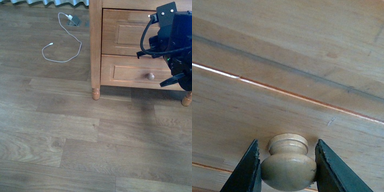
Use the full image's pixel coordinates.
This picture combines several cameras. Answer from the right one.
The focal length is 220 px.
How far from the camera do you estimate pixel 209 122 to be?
90 millimetres

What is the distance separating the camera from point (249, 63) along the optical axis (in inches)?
2.78

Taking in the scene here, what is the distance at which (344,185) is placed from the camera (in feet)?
0.238

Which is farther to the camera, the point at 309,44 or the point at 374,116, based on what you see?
the point at 374,116

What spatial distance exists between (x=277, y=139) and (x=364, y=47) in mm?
51

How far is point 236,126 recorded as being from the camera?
92mm

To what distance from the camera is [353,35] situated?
65mm

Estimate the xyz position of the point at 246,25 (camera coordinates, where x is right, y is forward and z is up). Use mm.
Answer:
(-12, 61, 20)

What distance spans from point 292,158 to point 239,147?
0.103 feet

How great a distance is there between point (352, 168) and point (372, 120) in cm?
3.9

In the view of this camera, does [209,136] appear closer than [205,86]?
No

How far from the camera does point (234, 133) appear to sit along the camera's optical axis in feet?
0.314

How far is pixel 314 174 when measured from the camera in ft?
0.301

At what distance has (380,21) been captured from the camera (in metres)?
0.064

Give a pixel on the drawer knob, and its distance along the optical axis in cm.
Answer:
(289,168), 8.6 cm

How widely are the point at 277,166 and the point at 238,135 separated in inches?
0.93

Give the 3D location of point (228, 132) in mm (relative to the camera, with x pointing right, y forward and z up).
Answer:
(-27, 95, -16)
